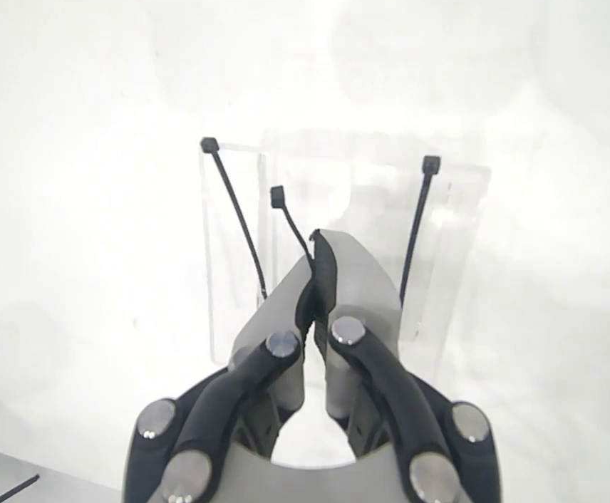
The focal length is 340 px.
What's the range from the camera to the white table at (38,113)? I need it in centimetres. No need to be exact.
18 cm.
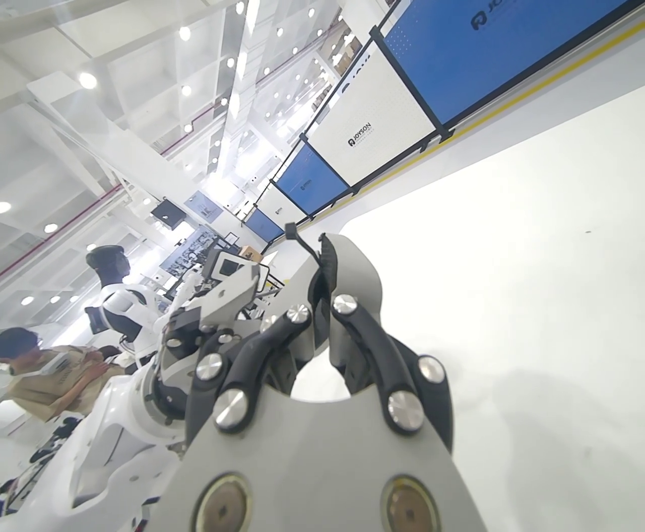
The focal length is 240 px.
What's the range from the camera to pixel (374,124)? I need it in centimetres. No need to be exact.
239 cm.
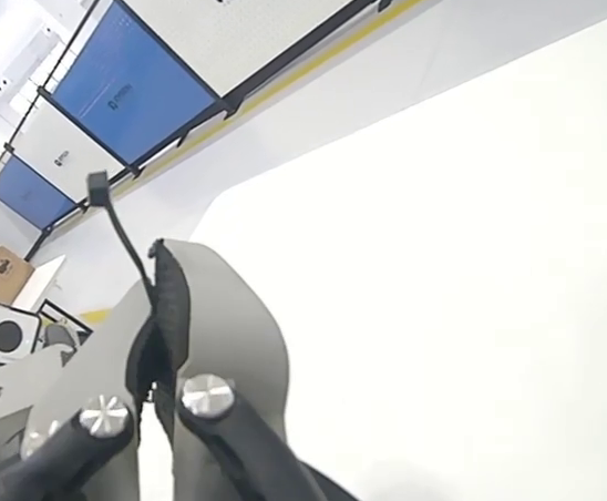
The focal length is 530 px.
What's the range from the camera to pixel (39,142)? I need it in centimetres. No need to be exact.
384 cm.
